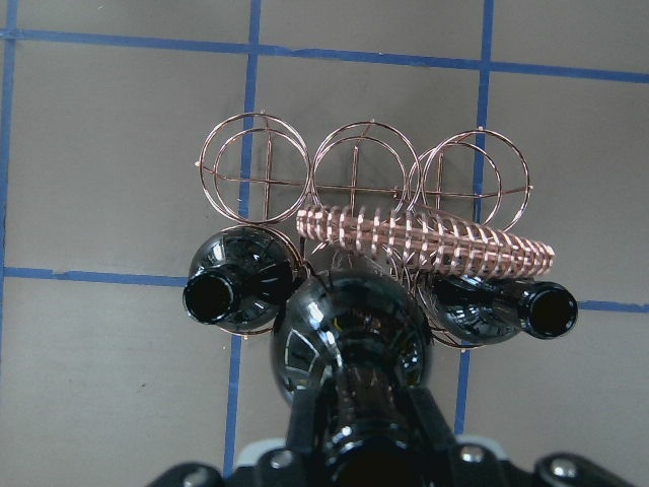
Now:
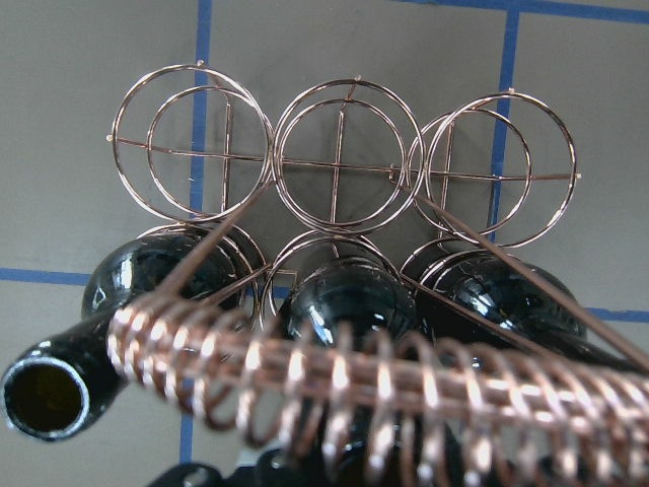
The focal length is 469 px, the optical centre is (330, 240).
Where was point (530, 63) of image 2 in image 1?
[499, 108]
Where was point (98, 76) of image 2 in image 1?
[170, 122]
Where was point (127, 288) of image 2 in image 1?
[221, 260]
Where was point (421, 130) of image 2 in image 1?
[418, 157]
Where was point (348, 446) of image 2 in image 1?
moved
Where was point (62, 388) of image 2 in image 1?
[218, 295]
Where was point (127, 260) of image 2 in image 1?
[216, 245]
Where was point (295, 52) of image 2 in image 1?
[320, 102]
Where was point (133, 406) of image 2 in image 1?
[189, 385]
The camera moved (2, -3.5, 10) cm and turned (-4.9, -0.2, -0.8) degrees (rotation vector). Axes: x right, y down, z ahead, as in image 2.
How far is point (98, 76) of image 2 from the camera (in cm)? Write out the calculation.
Match in image 1: (170, 122)
Lens distortion: small
With the camera's turn undone = (170, 122) rotated by (4.9, 0.2, 0.8) degrees = (170, 76)
Shift in x = 170 - 98 = 72 px
Pixels from centre = 170 - 330 = -160 px
Depth = (focal length × move right - pixels from centre × move ahead) / shift = (469 × 2 - (-160) × 10) / 72 = (938 - (-1600)) / 72 = 2538 / 72 = 35.2 cm
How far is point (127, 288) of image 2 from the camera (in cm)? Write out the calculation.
Match in image 1: (221, 260)
Lens distortion: small
With the camera's turn undone = (221, 260) rotated by (4.9, 0.2, 0.8) degrees = (223, 218)
Shift in x = 223 - 127 = 96 px
Pixels from centre = 223 - 330 = -107 px
Depth = (focal length × move right - pixels from centre × move ahead) / shift = (469 × 2 - (-107) × 10) / 96 = (938 - (-1070)) / 96 = 2008 / 96 = 20.9 cm
